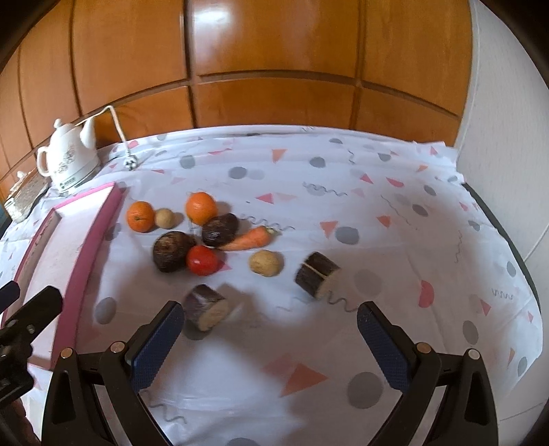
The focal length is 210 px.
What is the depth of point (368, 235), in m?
0.241
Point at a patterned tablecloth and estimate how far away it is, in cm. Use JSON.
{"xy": [343, 213], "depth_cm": 27.1}
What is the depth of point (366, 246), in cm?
22.9
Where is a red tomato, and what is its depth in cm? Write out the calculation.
Pixel: (202, 261)
Opposite edges: (202, 245), (202, 275)
Apparent span = 275 - 245 = 30 px
True span ~ 2.9 cm
Depth = focal length * true span / apparent span = 210 * 2.9 / 30 = 20.3 cm
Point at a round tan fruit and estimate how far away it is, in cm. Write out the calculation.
Pixel: (265, 262)
Opposite edges: (263, 276), (268, 250)
Apparent span = sqrt((268 - 263)**2 + (276 - 250)**2) = 26 px
True span ~ 2.4 cm
Depth = focal length * true span / apparent span = 210 * 2.4 / 26 = 19.4 cm
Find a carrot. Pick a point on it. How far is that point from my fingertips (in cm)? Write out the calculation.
Where the fingertips would meet: pixel (271, 297), depth ~ 12.9 cm
Carrot: pixel (248, 239), depth ~ 21.9 cm
Forward = object depth - fingertip depth = 21.9 - 12.9 = 9.0 cm
Right of the fingertips ~ -2.3 cm
Down from the fingertips ~ -3.6 cm
Distance = sqrt(forward**2 + right**2 + down**2) = sqrt(9.0**2 + (-2.3)**2 + (-3.6)**2) = 10.0 cm
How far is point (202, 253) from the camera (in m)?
0.193
